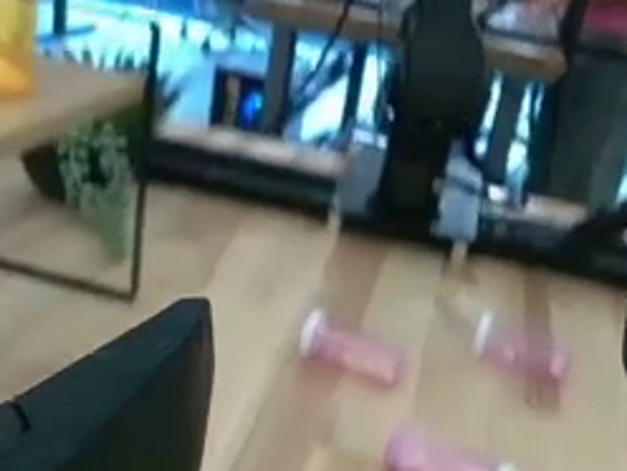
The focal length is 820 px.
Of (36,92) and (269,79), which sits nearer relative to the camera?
(36,92)

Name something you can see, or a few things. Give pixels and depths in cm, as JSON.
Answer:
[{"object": "pink bottles", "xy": [451, 469], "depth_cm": 40.4}]

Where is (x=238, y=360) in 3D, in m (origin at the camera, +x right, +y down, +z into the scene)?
(-0.044, 0.073, 0.491)

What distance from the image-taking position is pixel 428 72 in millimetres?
630

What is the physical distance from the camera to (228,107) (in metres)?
2.663

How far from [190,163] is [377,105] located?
178mm

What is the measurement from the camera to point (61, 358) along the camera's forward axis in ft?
1.524

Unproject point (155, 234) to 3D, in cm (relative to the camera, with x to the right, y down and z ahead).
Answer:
(-12.1, -0.2, 63.5)

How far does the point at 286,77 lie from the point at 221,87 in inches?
26.14

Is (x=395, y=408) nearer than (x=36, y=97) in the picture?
No

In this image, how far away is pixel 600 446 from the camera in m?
0.465

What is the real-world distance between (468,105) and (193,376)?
57.8 cm

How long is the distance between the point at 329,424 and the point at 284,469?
48 millimetres

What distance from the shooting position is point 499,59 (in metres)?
1.844

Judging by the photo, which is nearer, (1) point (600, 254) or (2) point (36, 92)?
(2) point (36, 92)

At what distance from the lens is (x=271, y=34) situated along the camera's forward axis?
6.645ft

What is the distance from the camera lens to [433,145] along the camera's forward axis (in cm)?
67.2

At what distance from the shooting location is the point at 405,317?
1.871 ft
